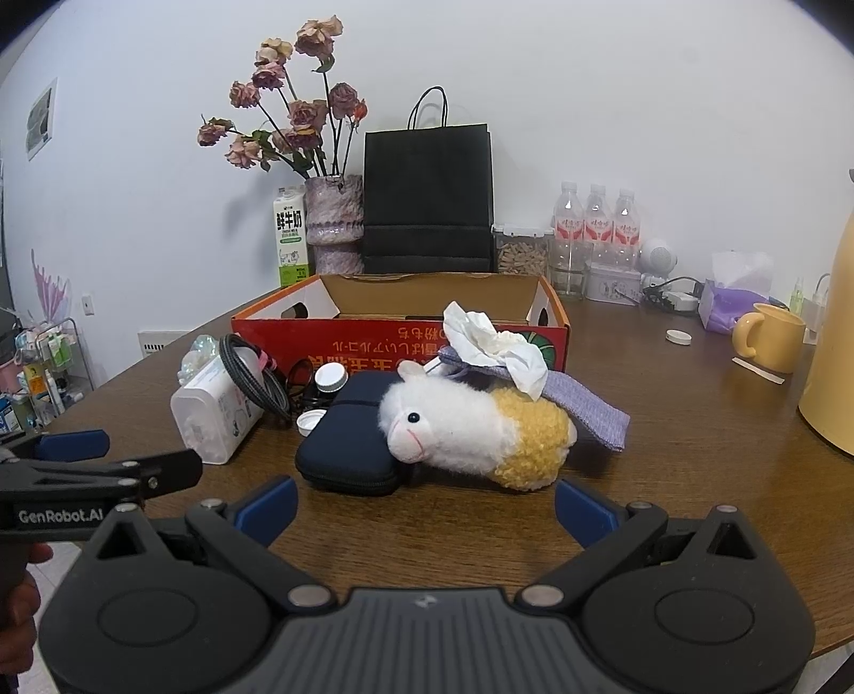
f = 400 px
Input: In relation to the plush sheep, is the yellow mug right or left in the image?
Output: right
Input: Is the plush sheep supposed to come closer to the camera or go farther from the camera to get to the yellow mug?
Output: farther
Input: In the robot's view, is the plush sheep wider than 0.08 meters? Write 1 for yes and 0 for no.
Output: 0
